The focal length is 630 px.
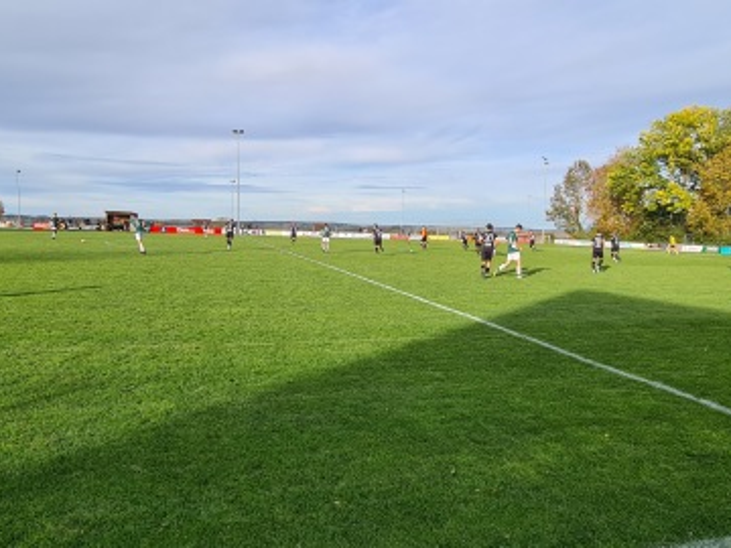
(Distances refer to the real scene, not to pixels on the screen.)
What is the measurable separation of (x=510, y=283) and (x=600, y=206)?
6094cm

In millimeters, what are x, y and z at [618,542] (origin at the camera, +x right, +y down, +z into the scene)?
(1332, 1419, 3327)

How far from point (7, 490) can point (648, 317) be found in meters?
11.0

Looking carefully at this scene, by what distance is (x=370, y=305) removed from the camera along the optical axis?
12876 millimetres

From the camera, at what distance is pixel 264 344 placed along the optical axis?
8.49 meters

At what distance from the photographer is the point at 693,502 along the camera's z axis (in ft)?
12.5

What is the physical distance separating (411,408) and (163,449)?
217 centimetres

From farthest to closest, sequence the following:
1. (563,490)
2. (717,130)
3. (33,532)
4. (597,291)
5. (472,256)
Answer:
(717,130) > (472,256) > (597,291) > (563,490) > (33,532)

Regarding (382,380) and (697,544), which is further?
(382,380)

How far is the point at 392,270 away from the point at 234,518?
1980cm

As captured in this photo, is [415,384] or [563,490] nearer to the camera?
[563,490]

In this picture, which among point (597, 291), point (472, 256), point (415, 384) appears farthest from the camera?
point (472, 256)

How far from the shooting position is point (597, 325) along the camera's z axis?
10.7 meters

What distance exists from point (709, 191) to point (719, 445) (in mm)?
63444

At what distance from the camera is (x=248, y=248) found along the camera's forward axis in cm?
4061

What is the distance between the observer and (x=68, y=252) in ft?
95.0

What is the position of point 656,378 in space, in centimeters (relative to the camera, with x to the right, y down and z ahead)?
(321, 115, 695)

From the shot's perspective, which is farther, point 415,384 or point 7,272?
point 7,272

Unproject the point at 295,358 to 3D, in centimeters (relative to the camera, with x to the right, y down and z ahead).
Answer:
(-85, 102, 761)

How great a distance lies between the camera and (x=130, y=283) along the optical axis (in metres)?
16.1

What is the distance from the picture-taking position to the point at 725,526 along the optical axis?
11.6 feet

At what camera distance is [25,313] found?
10.5 metres

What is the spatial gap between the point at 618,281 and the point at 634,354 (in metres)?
12.9
